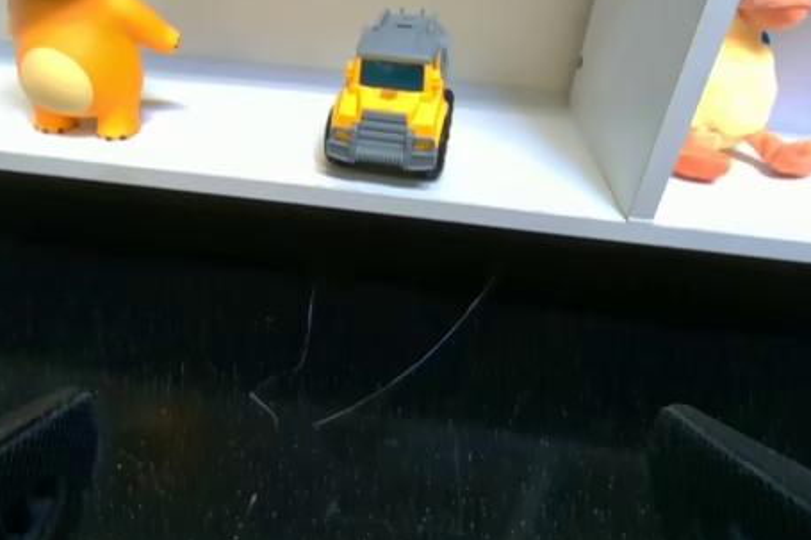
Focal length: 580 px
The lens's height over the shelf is 14.6 centimetres.
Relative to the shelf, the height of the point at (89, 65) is 4.5 centimetres.
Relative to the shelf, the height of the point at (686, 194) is 0.0 centimetres.
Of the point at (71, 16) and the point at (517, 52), the point at (71, 16) is higher.
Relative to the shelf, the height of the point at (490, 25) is 4.3 centimetres.
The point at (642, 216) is 0.0 centimetres above the shelf.
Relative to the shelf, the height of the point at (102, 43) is 5.5 centimetres.
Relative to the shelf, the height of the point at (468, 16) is 4.8 centimetres.
